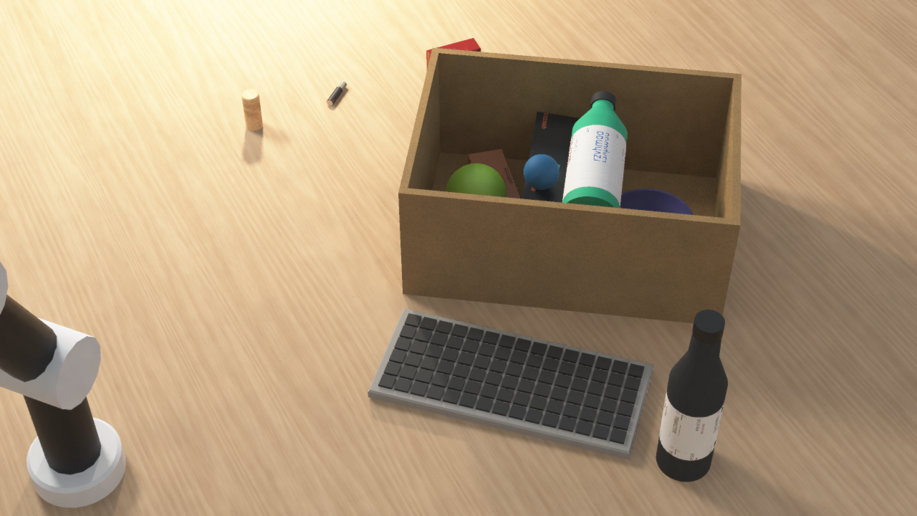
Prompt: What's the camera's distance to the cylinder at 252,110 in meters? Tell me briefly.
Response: It's roughly 1.9 m from the lens.

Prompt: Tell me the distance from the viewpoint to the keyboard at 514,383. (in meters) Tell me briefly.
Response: Its depth is about 1.6 m.

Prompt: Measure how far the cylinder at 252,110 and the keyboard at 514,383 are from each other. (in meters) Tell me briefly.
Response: About 0.6 m apart.

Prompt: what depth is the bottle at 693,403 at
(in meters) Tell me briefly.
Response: Its depth is about 1.5 m.

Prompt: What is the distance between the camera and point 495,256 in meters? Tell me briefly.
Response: Its depth is about 1.7 m.

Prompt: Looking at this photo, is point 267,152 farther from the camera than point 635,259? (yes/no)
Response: yes

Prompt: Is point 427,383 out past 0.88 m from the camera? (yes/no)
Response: yes

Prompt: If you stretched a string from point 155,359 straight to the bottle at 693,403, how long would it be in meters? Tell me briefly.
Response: My estimate is 0.6 m.

